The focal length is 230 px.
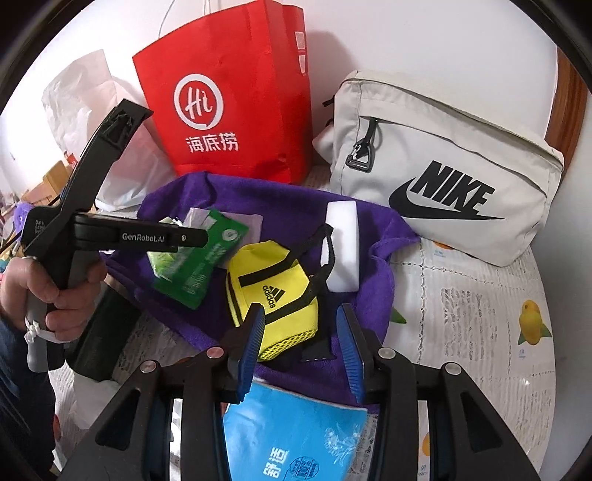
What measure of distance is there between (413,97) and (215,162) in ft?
0.923

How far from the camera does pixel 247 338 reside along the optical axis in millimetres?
86

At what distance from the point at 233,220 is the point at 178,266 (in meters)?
0.086

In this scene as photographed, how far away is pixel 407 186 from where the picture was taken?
8.63 inches

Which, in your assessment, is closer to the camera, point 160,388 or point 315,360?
point 160,388

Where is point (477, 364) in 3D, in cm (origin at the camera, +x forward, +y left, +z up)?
(15.5, -17.7, -11.3)

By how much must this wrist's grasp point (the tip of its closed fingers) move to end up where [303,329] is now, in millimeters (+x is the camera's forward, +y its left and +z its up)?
(38, -1, -23)

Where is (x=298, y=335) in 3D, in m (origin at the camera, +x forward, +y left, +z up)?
(0.166, 0.002, -0.064)

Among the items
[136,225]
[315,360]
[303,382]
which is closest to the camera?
[136,225]

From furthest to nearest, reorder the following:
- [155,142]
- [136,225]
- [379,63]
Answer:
[155,142] → [379,63] → [136,225]

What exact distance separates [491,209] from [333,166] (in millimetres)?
213

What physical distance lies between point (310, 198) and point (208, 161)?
0.173m

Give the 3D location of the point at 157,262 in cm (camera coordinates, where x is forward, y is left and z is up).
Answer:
(22.9, 16.7, -1.2)

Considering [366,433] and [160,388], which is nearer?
[160,388]

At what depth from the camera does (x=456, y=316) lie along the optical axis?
19.3cm

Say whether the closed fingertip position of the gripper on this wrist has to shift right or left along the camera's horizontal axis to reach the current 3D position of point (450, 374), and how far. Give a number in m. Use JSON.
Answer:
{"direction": "right", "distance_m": 0.052}

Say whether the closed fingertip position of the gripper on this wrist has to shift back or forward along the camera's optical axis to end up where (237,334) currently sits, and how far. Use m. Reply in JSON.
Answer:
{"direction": "back", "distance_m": 0.041}

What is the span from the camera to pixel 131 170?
29.7 cm

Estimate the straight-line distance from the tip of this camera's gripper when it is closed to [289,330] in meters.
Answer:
0.048

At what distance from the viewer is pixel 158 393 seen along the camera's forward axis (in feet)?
0.177

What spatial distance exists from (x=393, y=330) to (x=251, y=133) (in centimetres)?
27.3

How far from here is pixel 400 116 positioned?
0.194 m

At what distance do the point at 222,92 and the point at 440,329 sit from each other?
1.166 feet

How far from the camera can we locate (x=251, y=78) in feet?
0.636

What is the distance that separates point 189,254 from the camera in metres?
0.223

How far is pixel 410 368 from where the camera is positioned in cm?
6.5

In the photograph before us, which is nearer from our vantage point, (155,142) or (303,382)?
(303,382)
